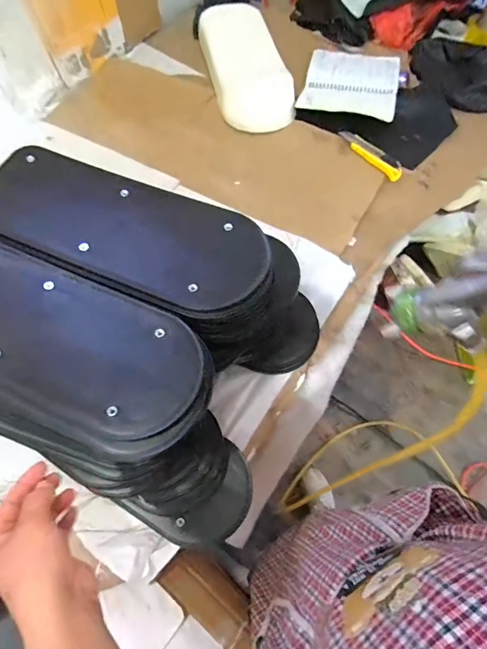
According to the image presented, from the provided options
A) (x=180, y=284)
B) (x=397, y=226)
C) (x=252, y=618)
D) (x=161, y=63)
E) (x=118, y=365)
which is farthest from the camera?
(x=161, y=63)

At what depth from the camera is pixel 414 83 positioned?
0.879 m

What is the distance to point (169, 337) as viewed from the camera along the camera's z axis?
0.455 m

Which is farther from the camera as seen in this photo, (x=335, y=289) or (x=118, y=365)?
(x=335, y=289)

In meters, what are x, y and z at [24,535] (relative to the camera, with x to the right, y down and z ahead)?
(-0.164, 0.158, 0.299)

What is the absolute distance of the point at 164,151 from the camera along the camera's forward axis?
83.3 centimetres

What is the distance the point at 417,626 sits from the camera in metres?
0.223

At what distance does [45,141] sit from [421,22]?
948 mm

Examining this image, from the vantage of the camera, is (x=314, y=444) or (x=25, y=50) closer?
(x=25, y=50)

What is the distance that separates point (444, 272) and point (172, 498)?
1.195 m

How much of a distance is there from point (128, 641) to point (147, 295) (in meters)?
0.479

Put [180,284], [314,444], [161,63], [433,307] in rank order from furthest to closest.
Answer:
[314,444]
[161,63]
[180,284]
[433,307]

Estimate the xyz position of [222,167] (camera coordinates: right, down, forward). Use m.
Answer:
(-0.042, -0.315, 0.803)

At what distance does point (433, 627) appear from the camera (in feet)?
0.702

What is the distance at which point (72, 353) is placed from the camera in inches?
17.83

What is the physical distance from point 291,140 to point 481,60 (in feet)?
1.663

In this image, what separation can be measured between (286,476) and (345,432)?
0.250 metres

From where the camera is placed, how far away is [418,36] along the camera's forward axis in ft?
3.287

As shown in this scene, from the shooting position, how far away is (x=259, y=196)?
2.625 ft

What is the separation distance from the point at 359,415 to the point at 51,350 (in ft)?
3.554

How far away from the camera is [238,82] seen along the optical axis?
2.836ft

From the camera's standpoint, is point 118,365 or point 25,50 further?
point 25,50

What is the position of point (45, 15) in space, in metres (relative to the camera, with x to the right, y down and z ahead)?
(-0.403, -0.629, 0.812)
